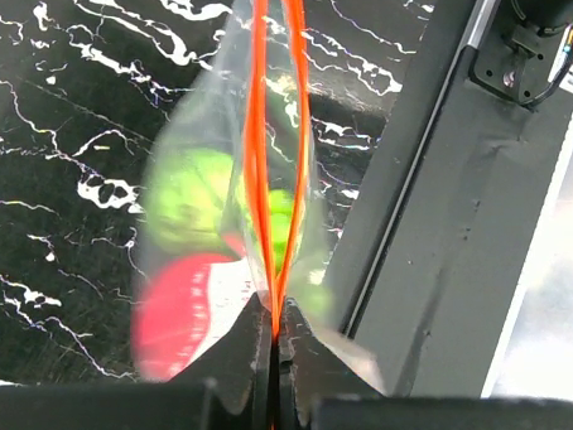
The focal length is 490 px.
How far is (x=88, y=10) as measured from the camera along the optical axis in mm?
395

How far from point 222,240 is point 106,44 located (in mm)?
180

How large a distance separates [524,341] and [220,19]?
0.375 m

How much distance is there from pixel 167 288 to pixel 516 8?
0.393 m

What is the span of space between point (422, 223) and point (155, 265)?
0.724ft

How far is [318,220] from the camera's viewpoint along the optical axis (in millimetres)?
402

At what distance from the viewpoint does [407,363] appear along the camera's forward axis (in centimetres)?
39.3

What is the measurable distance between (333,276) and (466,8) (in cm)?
28.3

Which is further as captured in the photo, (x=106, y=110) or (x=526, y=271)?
(x=526, y=271)

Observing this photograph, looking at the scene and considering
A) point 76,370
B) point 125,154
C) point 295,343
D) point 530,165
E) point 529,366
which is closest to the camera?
point 295,343

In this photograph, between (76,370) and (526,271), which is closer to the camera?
(76,370)

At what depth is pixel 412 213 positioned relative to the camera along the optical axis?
0.417 m

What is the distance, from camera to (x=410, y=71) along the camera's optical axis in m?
0.444

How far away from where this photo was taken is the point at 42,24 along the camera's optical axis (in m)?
0.386

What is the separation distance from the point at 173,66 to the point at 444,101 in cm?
23.6

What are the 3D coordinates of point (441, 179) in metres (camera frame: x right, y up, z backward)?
(0.133, 0.030, -0.427)

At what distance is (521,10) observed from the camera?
45.1 cm

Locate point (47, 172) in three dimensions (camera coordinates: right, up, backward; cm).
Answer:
(-18.0, 3.2, -36.8)

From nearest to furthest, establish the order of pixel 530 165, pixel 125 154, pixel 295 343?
pixel 295 343
pixel 125 154
pixel 530 165

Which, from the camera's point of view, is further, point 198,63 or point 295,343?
point 198,63

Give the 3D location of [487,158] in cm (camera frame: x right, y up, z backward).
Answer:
(17.8, 5.0, -43.7)

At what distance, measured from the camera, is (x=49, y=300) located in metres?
0.354

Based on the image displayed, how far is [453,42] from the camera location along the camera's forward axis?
458 mm
